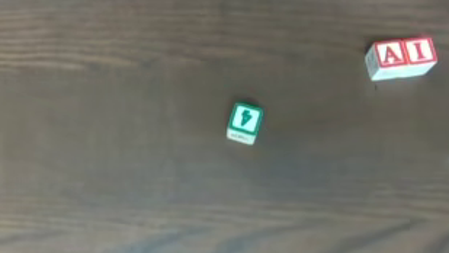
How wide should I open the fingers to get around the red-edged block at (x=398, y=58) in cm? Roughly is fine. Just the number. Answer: 4
